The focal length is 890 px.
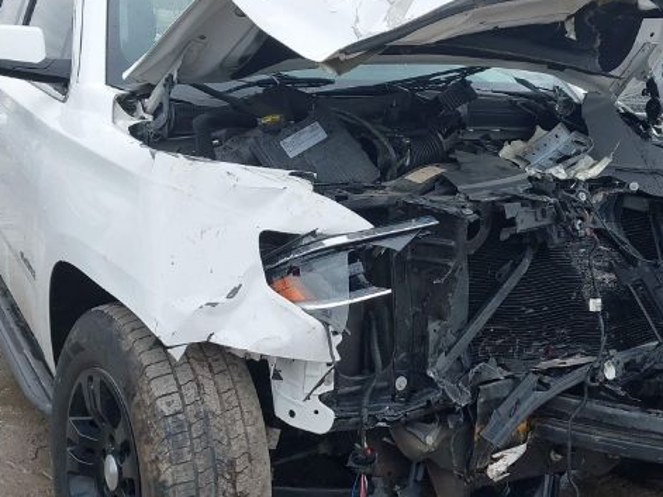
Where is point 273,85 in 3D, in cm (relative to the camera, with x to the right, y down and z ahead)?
(-19, -54, 292)

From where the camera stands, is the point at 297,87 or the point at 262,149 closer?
the point at 262,149

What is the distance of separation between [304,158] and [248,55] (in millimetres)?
379

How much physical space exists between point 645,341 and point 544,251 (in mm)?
445

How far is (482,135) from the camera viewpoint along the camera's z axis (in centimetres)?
304

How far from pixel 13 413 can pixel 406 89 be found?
233 cm

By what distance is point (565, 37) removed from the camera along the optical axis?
2850 mm

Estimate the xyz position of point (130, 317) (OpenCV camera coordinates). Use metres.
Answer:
(-0.54, 0.18, 2.46)

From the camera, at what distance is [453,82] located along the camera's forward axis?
3.24 metres

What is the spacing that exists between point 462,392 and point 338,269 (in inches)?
19.7

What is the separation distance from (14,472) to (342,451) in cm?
161

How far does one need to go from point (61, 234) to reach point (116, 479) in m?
0.80

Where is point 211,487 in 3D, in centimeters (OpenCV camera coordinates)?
(-29, 58, 221)

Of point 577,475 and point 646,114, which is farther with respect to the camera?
point 646,114

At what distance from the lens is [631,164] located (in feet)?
9.30

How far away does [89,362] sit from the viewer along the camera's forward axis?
2.56 m

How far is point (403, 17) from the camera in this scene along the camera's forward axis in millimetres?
2216

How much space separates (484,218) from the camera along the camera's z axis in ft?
8.01

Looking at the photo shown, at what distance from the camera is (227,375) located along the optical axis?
89.4 inches

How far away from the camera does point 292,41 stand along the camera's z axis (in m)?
2.22

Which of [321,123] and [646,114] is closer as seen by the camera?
[321,123]
